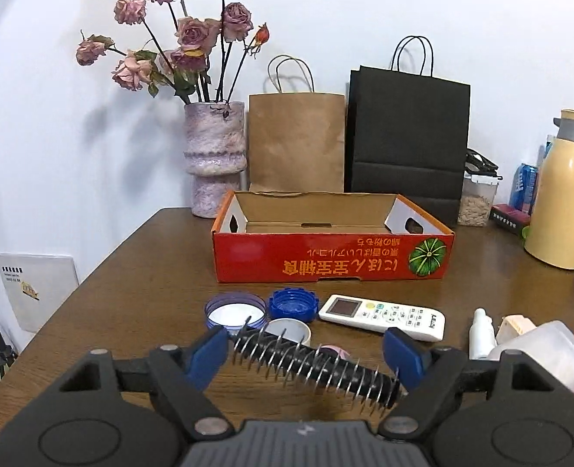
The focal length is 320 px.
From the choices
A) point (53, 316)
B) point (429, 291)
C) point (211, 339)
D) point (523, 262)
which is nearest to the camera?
point (211, 339)

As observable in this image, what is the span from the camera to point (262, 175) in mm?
686

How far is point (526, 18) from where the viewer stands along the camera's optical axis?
0.56m

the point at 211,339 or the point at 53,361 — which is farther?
the point at 53,361

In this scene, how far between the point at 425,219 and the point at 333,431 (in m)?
0.49

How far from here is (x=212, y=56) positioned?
0.64 meters

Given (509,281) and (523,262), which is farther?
(523,262)

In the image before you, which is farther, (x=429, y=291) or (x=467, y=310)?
(x=429, y=291)

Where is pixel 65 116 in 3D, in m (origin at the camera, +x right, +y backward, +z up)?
(-0.595, -0.676, 0.319)

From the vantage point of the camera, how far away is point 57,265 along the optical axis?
0.82 metres

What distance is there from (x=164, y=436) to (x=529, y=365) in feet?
0.33

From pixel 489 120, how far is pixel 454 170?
0.24 metres

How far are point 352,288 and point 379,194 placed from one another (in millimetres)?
265

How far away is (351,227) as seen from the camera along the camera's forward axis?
618mm

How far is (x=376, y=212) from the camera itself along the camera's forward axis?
0.62m

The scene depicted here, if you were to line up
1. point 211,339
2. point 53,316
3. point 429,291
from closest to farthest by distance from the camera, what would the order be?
1. point 211,339
2. point 53,316
3. point 429,291

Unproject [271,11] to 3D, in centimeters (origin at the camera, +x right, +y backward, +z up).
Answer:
(-4.3, -60.3, 49.9)

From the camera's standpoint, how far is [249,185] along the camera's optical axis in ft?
2.41

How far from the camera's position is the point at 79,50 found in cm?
45.9

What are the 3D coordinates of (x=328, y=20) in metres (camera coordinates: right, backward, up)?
(0.085, -0.609, 0.480)

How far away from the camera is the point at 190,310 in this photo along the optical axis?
0.35 metres

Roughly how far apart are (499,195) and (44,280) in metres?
1.40

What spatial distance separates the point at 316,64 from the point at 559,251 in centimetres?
63.8
